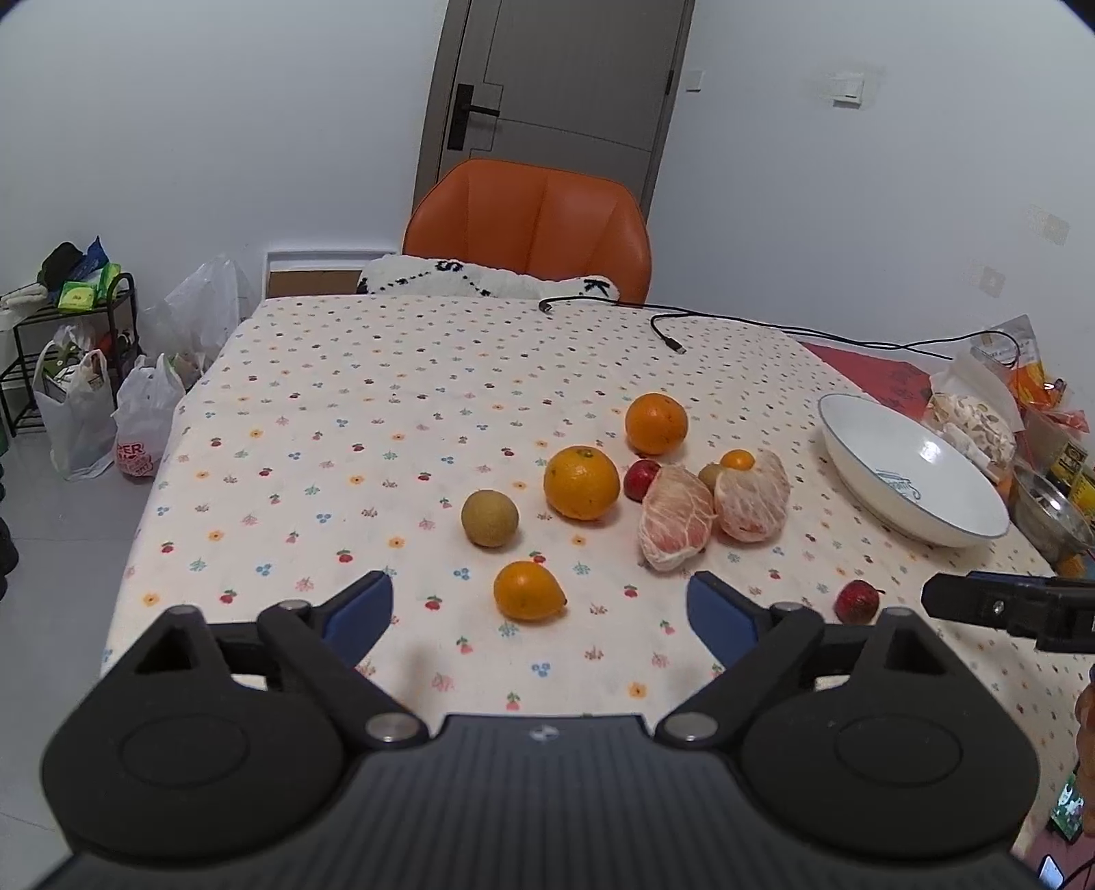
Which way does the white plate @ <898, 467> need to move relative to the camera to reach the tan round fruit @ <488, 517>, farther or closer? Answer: Closer
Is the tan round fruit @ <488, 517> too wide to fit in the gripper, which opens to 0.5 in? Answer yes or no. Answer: Yes
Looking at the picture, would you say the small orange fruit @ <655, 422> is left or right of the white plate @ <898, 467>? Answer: Left
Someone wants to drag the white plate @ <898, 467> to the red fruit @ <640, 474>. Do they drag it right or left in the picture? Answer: Left
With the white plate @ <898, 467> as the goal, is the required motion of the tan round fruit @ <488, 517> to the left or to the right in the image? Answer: Right
